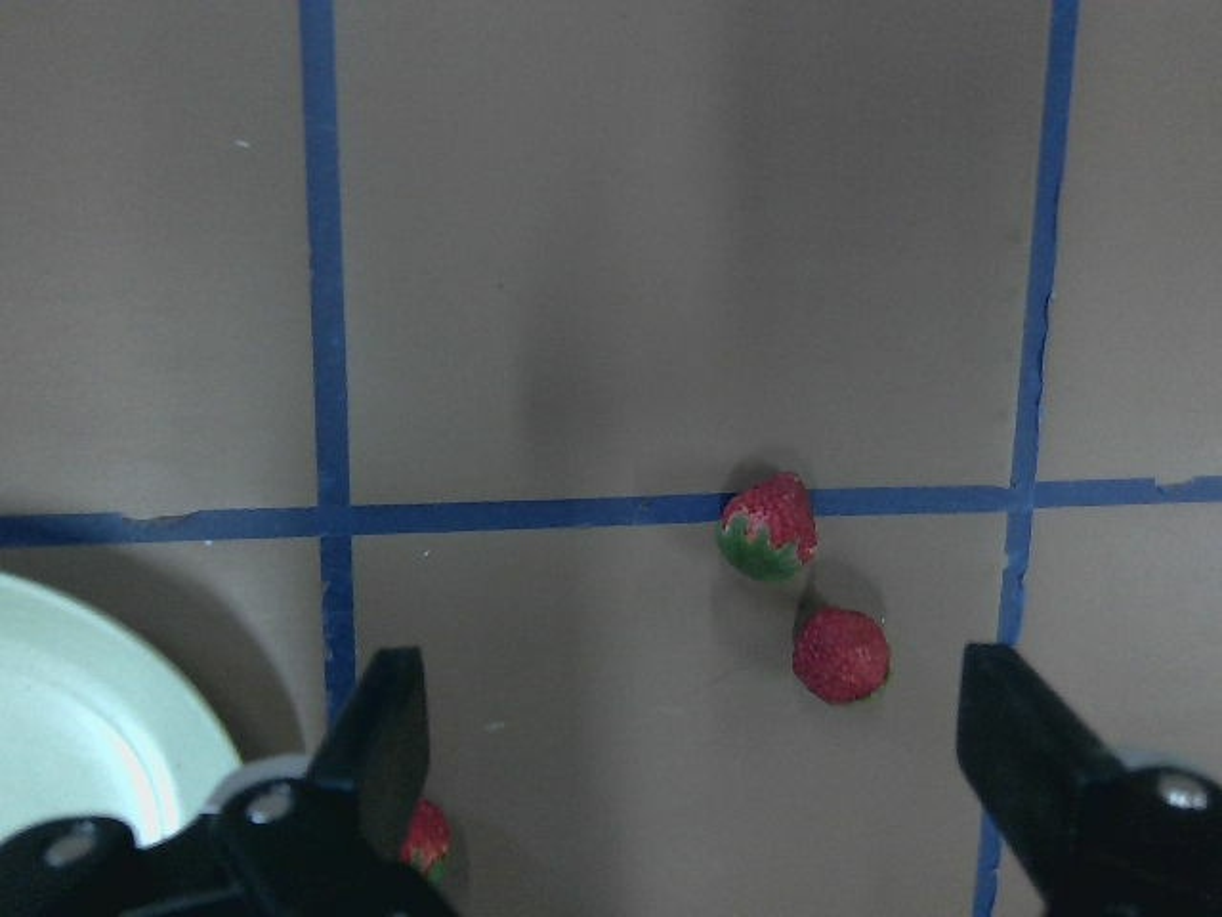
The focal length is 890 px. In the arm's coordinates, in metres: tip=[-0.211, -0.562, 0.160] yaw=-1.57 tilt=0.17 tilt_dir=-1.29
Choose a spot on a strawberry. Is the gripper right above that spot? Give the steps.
Strawberry: at (766, 535)
Spot straight below the gripper: (601, 502)
Gap right in the image ≈ 0.048 m
Gap up in the image ≈ -0.006 m
Image right, in the arm's axes = (cos(yaw), sin(yaw)) = (cos(-1.57), sin(-1.57)) = (0.001, -1.000)
Image up, in the arm's axes = (-sin(yaw), cos(yaw)) = (1.000, 0.001)
Move = gap right × image right + gap up × image up = 0.048 × (0.001, -1.000) + (-0.006) × (1.000, 0.001) = (-0.006, -0.048) m
Target = tip + move = (-0.211, -0.562) + (-0.006, -0.048) = (-0.217, -0.610) m
Distance to move = √((-0.006)² + (-0.048)²) = 0.048 m
Lined up (within 0.02 m)? 0.048 ≥ 0.02, so no
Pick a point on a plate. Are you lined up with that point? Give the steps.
Plate: at (107, 734)
Spot straight below the gripper: (601, 502)
Gap right in the image ≈ -0.159 m
Gap up in the image ≈ -0.065 m
Image right, in the arm's axes = (cos(yaw), sin(yaw)) = (cos(-1.57), sin(-1.57)) = (0.001, -1.000)
Image up, in the arm's axes = (-sin(yaw), cos(yaw)) = (1.000, 0.001)
Move = gap right × image right + gap up × image up = -0.159 × (0.001, -1.000) + (-0.065) × (1.000, 0.001) = (-0.065, 0.159) m
Target = tip + move = (-0.211, -0.562) + (-0.065, 0.159) = (-0.276, -0.403) m
Distance to move = √((-0.065)² + 0.159²) = 0.172 m
Lined up (within 0.02 m)? 0.172 ≥ 0.02, so no
